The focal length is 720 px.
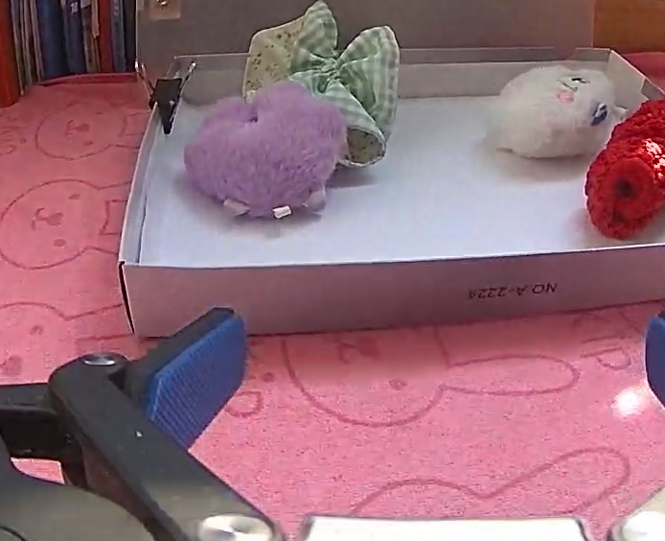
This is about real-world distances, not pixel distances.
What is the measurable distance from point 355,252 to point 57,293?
134 millimetres

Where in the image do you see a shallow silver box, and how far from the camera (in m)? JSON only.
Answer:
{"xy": [448, 294], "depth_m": 0.272}

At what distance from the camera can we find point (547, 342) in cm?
27.4

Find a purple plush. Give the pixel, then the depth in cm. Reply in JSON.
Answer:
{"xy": [263, 153], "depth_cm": 33.1}

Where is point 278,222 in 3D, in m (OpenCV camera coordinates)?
(-0.026, -0.023, 0.341)

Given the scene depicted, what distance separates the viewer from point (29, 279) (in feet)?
0.993

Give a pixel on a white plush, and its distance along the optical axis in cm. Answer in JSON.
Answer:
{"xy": [549, 115], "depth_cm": 36.8}

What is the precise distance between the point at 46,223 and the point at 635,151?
0.287 metres

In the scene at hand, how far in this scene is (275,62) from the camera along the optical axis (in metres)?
0.424

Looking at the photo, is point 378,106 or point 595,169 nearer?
point 595,169

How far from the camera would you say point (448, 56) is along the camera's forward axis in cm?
44.4

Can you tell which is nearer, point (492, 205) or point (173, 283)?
point (173, 283)

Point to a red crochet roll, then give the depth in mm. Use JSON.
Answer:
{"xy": [645, 169], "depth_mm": 303}

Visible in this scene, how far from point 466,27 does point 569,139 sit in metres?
0.132

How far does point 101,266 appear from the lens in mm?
313

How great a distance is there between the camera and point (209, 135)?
347mm

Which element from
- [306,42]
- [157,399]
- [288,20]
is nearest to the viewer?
[157,399]

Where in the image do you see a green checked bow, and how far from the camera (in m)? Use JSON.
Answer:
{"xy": [344, 79], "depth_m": 0.392}

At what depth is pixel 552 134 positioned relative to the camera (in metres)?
0.370

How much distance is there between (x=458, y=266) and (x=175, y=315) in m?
0.107

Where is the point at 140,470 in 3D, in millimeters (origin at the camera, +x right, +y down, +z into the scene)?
(-22, 23, 78)

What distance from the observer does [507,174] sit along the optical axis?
14.90 inches
